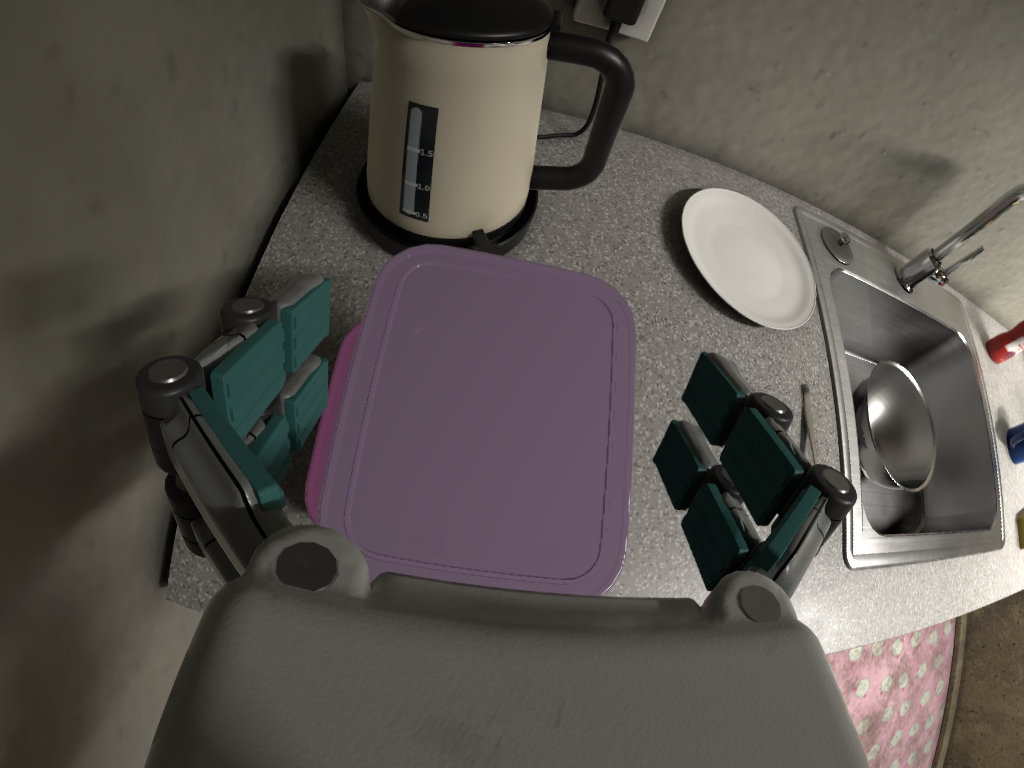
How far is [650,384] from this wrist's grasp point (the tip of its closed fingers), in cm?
28.5

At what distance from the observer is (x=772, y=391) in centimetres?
42.9

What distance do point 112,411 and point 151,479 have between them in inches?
3.10

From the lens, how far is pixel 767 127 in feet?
1.56

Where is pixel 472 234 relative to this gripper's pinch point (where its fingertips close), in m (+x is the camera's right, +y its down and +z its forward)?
(-0.033, -0.127, 0.232)

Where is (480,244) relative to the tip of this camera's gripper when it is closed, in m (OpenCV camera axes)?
(-0.026, -0.116, 0.227)

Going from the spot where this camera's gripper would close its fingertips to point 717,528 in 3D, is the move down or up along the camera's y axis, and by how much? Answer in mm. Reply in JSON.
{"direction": "down", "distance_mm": 43}

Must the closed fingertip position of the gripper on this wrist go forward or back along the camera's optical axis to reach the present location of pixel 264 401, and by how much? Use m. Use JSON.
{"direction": "back", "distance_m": 0.052}

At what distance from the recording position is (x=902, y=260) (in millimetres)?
597

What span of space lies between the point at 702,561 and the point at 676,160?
0.56m

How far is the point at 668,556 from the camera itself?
351 millimetres

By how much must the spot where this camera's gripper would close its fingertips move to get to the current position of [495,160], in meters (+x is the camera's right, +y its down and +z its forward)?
(-0.012, -0.166, 0.169)

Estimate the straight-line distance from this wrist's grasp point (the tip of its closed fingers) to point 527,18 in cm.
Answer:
24.9

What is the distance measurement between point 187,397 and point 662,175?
0.57 meters

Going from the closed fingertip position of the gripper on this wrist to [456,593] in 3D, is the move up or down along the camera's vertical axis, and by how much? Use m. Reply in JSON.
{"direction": "down", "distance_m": 0.028}

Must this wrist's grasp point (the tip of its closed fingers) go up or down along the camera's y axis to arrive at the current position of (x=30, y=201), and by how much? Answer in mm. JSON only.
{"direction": "up", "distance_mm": 86}

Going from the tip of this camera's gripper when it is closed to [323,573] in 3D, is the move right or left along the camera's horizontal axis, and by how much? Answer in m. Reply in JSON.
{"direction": "left", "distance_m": 0.021}

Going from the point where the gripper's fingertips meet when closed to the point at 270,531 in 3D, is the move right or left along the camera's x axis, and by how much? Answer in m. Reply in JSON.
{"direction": "left", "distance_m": 0.033}

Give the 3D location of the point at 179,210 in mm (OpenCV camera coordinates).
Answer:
(-242, -126, 256)

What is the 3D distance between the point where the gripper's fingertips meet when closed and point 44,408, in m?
0.26
